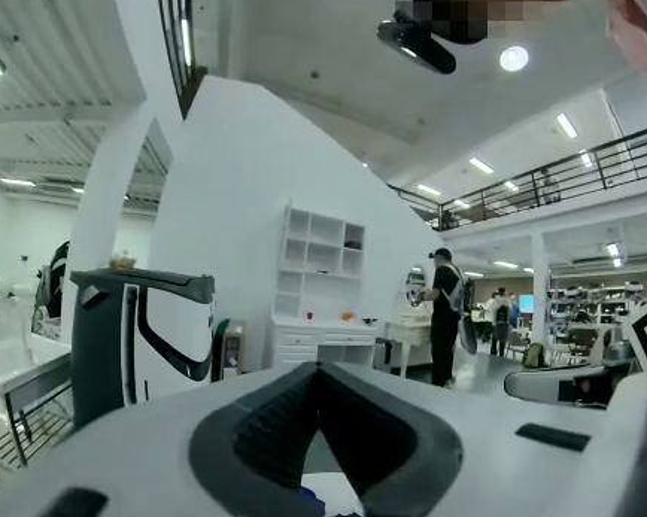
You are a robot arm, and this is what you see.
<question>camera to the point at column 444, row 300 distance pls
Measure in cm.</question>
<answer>220.8 cm</answer>
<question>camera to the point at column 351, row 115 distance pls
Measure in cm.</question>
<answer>564.2 cm</answer>
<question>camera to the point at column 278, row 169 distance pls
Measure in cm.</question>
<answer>248.6 cm</answer>
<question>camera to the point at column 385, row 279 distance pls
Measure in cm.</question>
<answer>283.9 cm</answer>
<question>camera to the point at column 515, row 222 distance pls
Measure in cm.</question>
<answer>390.2 cm</answer>
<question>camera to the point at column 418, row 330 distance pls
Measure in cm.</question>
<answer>246.6 cm</answer>
